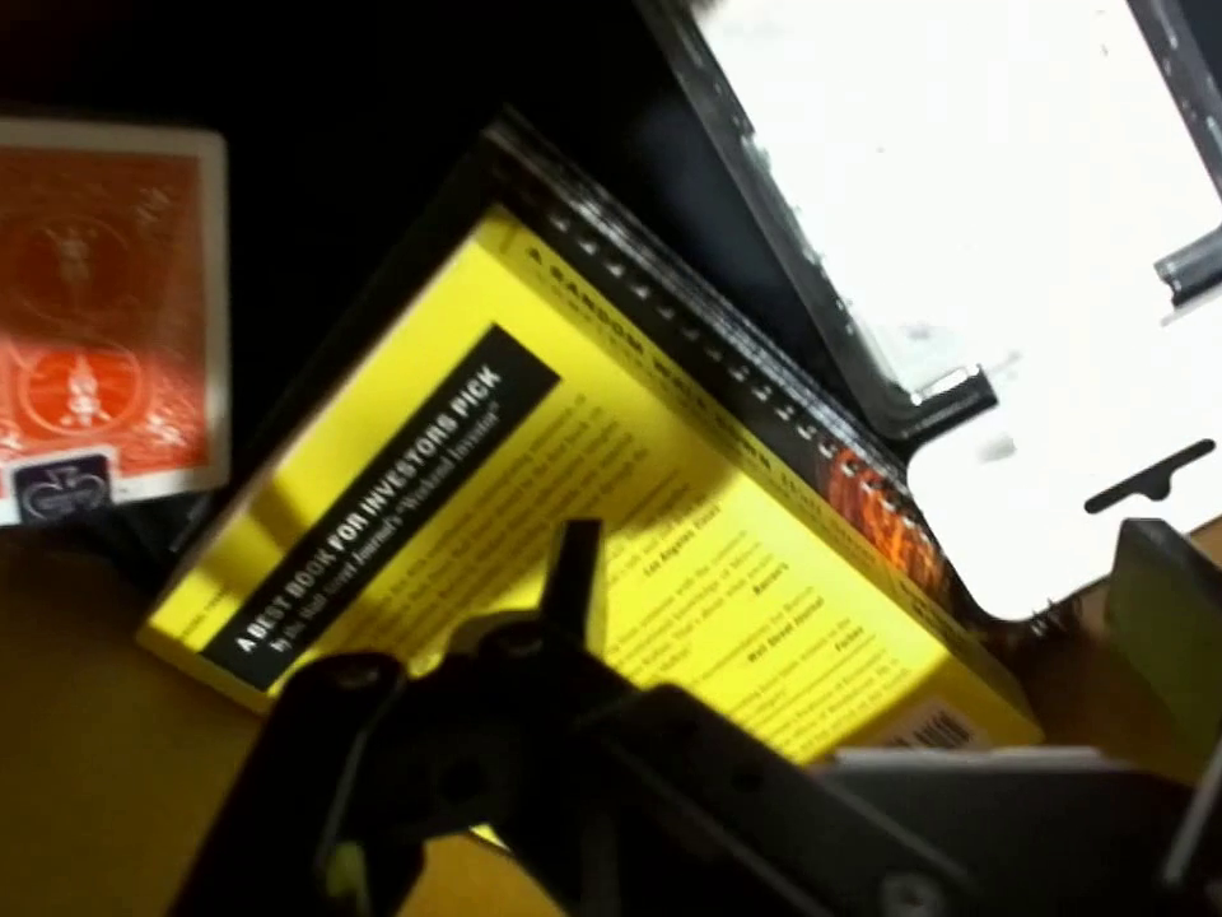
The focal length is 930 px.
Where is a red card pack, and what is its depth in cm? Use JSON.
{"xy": [71, 306], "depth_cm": 20.8}
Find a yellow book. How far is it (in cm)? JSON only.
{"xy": [630, 511], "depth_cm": 22.4}
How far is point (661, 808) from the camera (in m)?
0.09
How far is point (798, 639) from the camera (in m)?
0.24
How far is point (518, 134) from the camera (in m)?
0.23
